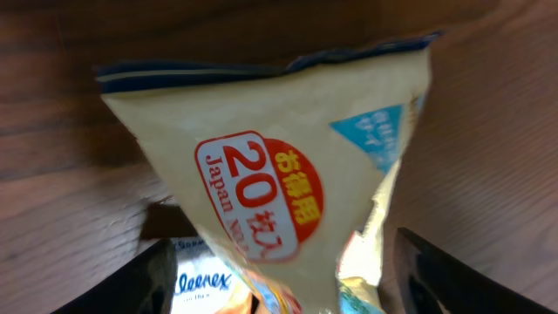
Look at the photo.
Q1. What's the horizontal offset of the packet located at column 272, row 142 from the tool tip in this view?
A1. I'd say 0.1 cm to the left.

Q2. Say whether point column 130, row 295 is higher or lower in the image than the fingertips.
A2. Point column 130, row 295 is lower in the image.

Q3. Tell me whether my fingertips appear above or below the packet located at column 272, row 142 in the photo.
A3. In the photo, the fingertips are below the packet located at column 272, row 142.

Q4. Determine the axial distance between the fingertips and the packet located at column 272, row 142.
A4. About 0.8 cm, forward only.

